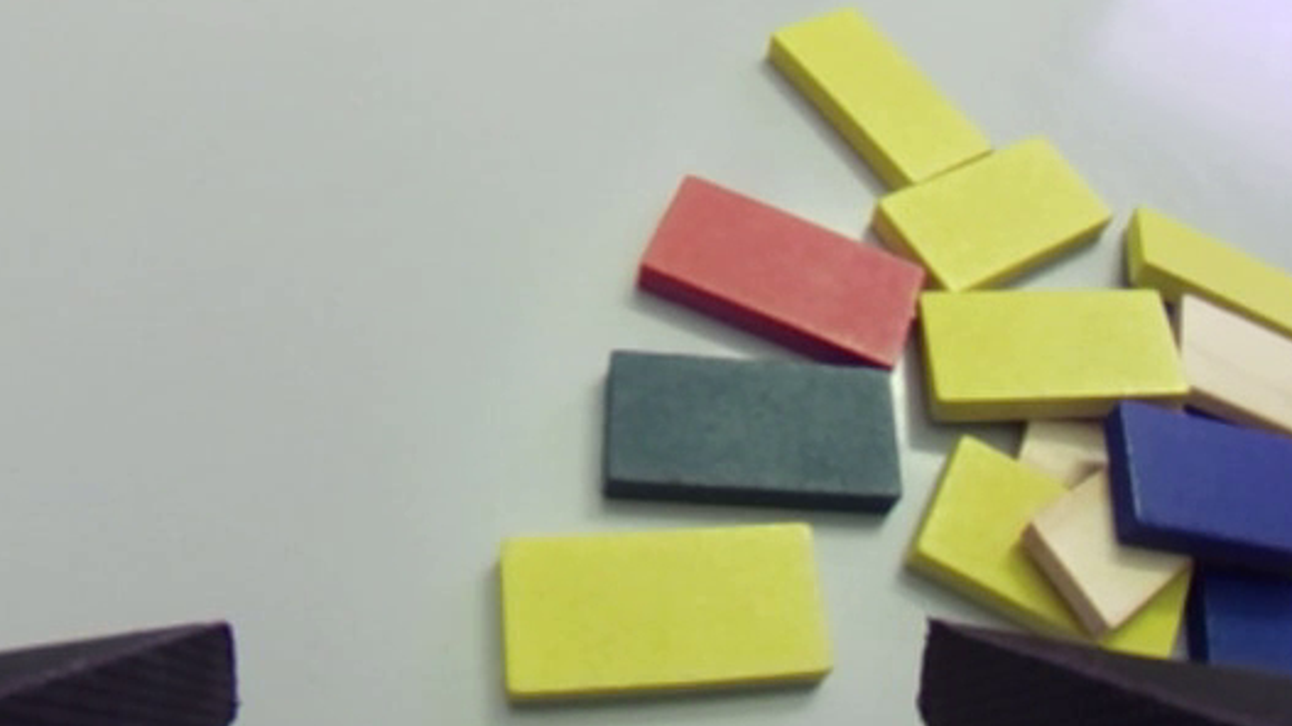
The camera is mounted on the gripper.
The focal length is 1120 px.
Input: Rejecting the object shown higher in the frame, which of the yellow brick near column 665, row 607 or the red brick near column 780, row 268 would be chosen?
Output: The yellow brick.
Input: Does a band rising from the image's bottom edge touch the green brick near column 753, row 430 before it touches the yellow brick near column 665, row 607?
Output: No.
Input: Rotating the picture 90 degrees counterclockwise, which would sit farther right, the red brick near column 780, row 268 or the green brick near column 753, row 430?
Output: The green brick.
